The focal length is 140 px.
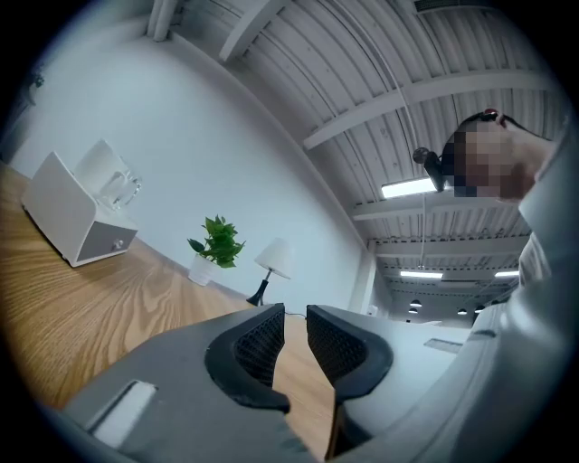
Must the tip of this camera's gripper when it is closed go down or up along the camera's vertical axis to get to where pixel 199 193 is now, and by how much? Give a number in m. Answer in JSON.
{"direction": "up", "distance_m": 0.400}

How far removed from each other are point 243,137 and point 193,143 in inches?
21.47

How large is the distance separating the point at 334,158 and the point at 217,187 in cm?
184.2

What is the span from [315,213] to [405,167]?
5.255 feet

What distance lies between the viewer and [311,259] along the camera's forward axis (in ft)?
6.373

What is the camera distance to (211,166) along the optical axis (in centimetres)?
109.7

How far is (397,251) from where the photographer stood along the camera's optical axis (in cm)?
286.0

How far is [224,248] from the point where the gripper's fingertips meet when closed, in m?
0.480

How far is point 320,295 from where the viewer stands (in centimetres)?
208.0

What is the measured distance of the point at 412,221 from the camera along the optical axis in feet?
7.518

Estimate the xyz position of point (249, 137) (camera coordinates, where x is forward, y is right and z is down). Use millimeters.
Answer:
(1330, -490, -1083)

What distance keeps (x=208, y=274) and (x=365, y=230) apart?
131.02 inches

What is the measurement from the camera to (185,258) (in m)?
0.965

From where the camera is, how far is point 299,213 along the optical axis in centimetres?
180.1

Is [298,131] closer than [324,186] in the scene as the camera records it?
Yes

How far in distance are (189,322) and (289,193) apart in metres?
1.647

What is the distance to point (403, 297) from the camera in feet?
10.946

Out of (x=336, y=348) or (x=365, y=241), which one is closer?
(x=336, y=348)

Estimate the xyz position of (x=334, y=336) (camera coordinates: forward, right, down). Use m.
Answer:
(0.066, 0.024, 0.061)

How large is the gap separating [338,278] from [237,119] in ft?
9.390

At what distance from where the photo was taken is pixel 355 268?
2.884 m

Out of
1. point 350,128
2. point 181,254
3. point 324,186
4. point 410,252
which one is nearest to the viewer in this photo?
point 181,254

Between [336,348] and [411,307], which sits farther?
[411,307]

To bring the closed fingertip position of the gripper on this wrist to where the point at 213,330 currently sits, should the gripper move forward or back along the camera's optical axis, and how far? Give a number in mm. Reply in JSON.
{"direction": "back", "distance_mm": 54}

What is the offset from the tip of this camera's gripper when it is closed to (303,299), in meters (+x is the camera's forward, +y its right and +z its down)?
(1.724, 0.149, 0.910)

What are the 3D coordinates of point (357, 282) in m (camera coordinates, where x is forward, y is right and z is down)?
(2.890, 1.508, 1.164)

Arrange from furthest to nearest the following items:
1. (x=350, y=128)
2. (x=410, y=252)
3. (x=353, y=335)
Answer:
(x=410, y=252) > (x=350, y=128) > (x=353, y=335)
